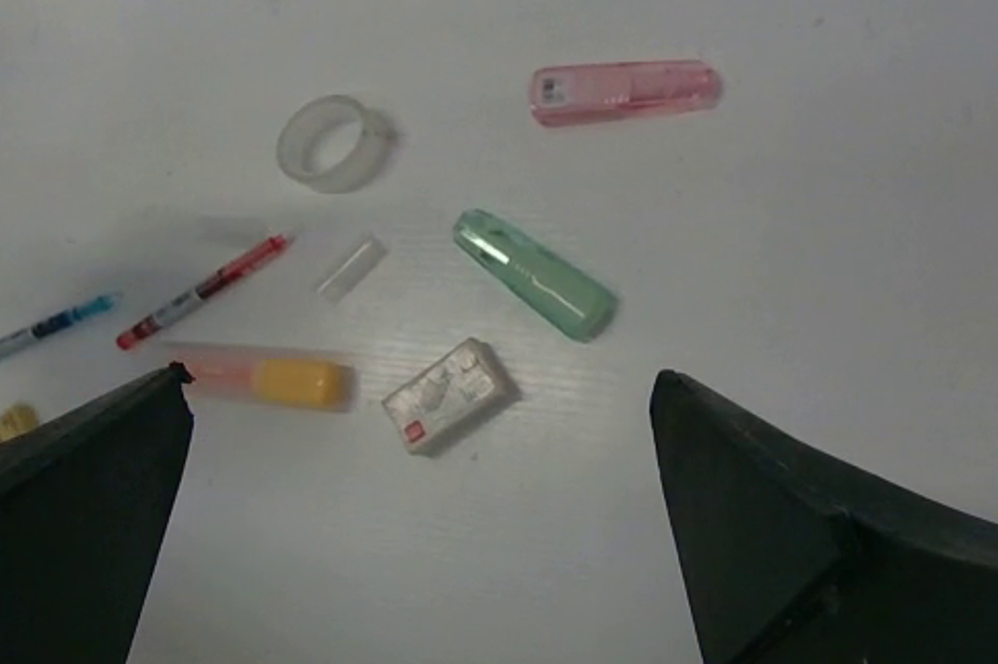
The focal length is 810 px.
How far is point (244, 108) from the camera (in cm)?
45.8
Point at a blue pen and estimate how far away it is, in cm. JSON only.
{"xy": [67, 318], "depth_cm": 47.0}
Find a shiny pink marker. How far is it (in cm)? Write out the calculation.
Position in the image: (607, 91)
Endpoints: (530, 98), (719, 87)
Apparent span = √((719 - 530)² + (98 - 87)²) = 189 px
True span ≈ 8.6 cm
Depth = focal length · true span / apparent span = 810 · 8.6 / 189 = 36.9 cm
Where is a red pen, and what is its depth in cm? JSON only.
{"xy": [273, 246], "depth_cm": 43.0}
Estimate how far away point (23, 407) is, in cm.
47.0
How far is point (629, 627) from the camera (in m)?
0.340
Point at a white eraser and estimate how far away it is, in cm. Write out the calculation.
Position in the image: (464, 386)
Endpoints: (399, 430), (497, 365)
Apparent span = √((497 - 399)² + (430 - 365)²) = 118 px
True span ≈ 5.5 cm
Depth = focal length · true span / apparent span = 810 · 5.5 / 118 = 37.8 cm
